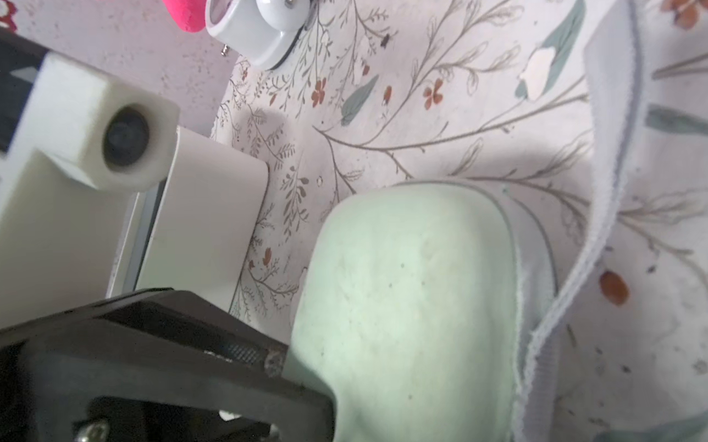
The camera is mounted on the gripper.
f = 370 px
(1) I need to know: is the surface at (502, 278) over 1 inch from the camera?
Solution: yes
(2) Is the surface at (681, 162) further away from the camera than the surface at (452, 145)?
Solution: no
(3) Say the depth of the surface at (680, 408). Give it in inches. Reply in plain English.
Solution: Estimated at 2.6 inches.
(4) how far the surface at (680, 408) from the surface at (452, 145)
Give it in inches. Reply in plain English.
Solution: Straight line: 4.0 inches.
